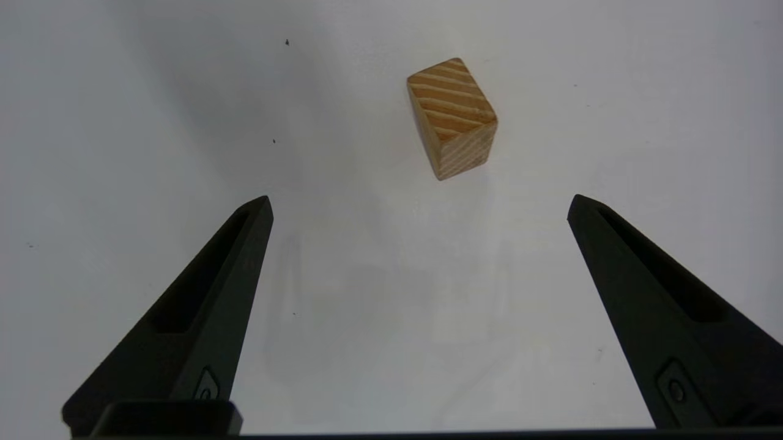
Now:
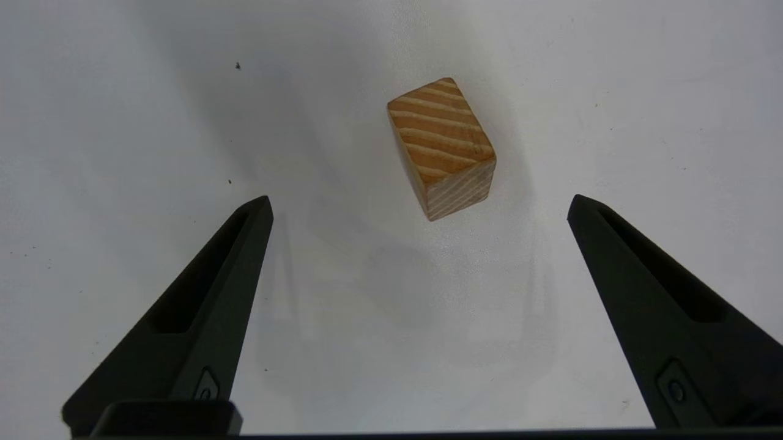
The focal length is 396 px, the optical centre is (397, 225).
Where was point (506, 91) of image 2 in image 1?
[503, 71]
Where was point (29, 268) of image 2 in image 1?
[100, 214]
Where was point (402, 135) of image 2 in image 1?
[421, 103]
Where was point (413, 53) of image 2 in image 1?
[429, 37]
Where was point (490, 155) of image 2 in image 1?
[493, 119]
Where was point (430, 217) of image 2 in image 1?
[440, 177]
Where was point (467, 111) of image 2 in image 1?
[473, 84]
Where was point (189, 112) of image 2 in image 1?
[244, 80]
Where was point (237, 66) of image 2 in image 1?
[286, 42]
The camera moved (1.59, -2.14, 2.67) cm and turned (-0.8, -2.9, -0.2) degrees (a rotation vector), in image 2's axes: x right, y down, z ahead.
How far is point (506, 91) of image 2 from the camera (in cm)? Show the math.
In image 1: (503, 71)
Lens distortion: small
With the camera's turn undone = (503, 71) rotated by (0.8, 2.9, 0.2) degrees = (526, 63)
Shift in y = 63 - 91 = -28 px
Pixels from centre = 63 - 225 = -162 px
Depth = (focal length * move down - pixels from centre * move ahead) / shift = (396 * (-2.14) - (-162) * 2.67) / (-28) = (-847.44 - (-432.54)) / (-28) = -414.9 / (-28) = 14.8 cm
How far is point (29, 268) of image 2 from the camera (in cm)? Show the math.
In image 1: (100, 214)
Lens distortion: small
With the camera's turn undone = (100, 214) rotated by (0.8, 2.9, 0.2) degrees = (130, 208)
Shift in x = 130 - 29 = 101 px
Pixels from centre = 130 - 397 = -267 px
Depth = (focal length * move right - pixels from centre * move ahead) / shift = (396 * 1.59 - (-267) * 2.67) / 101 = (629.64 - (-712.89)) / 101 = 1342.53 / 101 = 13.3 cm
